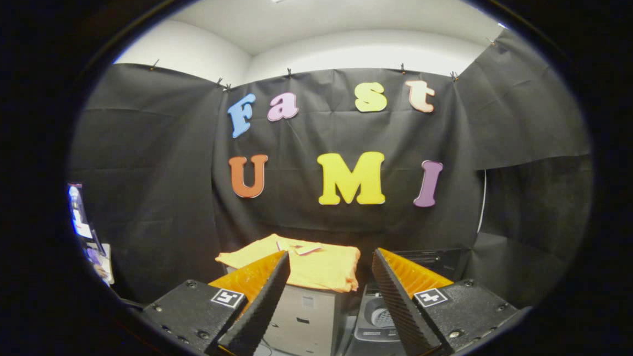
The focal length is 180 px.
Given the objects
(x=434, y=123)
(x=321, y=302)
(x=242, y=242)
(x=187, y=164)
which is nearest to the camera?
(x=321, y=302)

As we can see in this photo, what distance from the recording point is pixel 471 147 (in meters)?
0.686

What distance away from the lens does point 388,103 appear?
876mm

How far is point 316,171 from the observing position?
0.992 metres

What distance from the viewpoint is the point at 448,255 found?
469 millimetres

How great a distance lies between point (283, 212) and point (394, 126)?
2.865 ft

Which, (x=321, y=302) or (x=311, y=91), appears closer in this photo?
(x=321, y=302)

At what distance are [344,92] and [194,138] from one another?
1042mm

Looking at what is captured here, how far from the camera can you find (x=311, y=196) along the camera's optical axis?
1011 millimetres

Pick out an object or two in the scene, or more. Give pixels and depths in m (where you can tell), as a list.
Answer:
- washing machine [380,324]
- folded yellow clothes [311,263]: 0.470 m
- grey cabinet [305,324]
- white ceiling [326,28]

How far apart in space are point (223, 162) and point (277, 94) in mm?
667

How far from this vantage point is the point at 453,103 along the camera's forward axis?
733mm

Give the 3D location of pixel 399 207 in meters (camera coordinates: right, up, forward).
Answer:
(0.459, -0.188, 0.892)

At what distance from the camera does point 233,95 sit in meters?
1.171

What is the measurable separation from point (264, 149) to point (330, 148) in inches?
17.01

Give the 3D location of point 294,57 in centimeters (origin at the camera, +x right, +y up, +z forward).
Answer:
(-26.2, 138.1, 135.2)

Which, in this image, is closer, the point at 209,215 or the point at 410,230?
the point at 410,230

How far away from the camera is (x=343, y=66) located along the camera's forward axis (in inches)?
40.65
